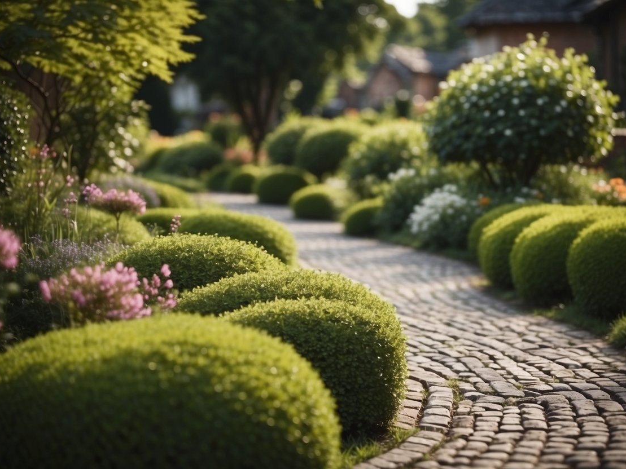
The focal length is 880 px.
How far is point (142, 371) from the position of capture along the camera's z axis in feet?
12.6

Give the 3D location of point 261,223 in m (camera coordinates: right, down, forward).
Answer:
(-0.54, -0.11, 9.18)

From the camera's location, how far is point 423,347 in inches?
303

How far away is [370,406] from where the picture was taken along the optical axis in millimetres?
5206

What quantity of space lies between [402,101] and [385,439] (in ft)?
92.1

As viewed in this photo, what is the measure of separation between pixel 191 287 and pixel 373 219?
34.9 ft

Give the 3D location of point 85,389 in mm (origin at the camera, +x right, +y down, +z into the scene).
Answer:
(-976, 665, 3795)

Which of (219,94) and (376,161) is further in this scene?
(219,94)

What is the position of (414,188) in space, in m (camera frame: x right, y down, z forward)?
(1.89, -0.86, 16.45)

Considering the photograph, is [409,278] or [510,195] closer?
[409,278]

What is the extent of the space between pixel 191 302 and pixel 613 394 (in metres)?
2.97

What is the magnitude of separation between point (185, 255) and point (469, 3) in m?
70.6

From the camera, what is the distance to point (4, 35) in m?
8.63

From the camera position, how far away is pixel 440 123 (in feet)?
46.9

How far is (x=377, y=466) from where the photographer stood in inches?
185

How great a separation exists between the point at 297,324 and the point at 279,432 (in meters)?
1.43

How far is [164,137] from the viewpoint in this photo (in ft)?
142

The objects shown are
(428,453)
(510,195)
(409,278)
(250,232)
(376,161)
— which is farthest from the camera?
(376,161)

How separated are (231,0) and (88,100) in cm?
1802

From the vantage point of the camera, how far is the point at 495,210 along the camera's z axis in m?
12.0

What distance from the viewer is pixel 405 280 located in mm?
11394

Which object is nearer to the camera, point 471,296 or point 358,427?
point 358,427

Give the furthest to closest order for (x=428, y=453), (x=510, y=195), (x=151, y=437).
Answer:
(x=510, y=195), (x=428, y=453), (x=151, y=437)
